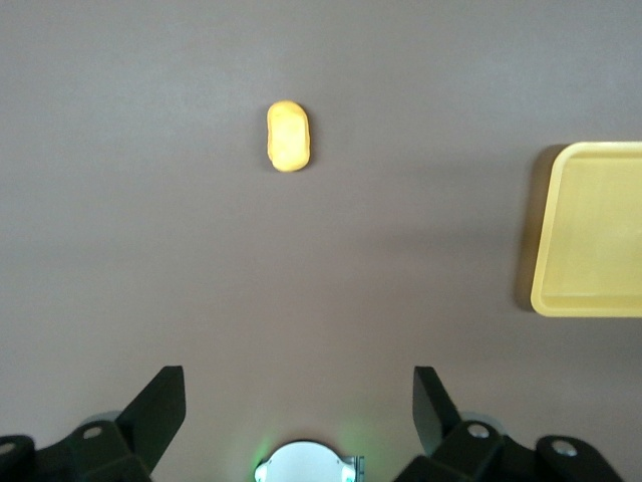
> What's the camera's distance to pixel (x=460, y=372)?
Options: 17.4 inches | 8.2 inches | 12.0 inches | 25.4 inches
25.4 inches
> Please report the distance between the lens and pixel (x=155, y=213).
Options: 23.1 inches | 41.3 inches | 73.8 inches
23.1 inches
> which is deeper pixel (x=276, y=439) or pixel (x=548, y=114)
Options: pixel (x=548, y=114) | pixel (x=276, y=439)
pixel (x=276, y=439)
